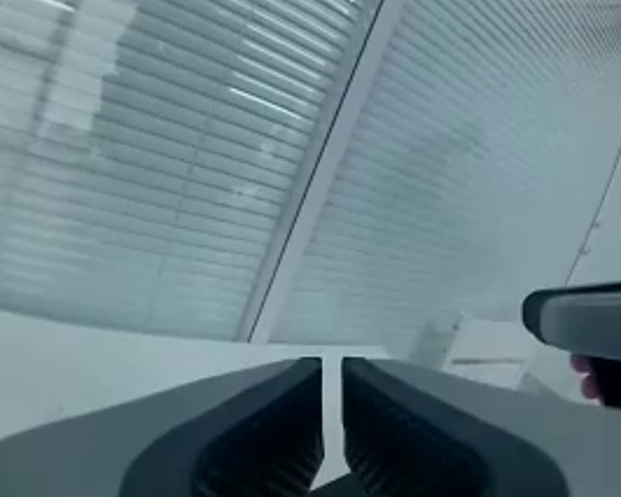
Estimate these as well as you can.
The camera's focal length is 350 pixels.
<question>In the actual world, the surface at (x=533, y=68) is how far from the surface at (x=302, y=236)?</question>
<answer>approx 62.2 centimeters</answer>
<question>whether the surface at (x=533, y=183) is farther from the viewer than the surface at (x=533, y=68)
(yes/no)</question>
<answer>Yes</answer>
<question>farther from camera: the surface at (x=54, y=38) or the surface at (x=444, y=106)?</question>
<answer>The more distant is the surface at (x=444, y=106).</answer>
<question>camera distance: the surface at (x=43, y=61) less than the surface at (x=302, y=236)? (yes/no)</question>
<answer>Yes</answer>
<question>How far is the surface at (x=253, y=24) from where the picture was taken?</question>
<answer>About 39.1 centimeters from the camera.</answer>
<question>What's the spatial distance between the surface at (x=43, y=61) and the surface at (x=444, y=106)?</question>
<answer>60.6 centimeters</answer>
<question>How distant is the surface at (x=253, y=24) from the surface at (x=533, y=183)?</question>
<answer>Roughly 74.6 centimeters.</answer>
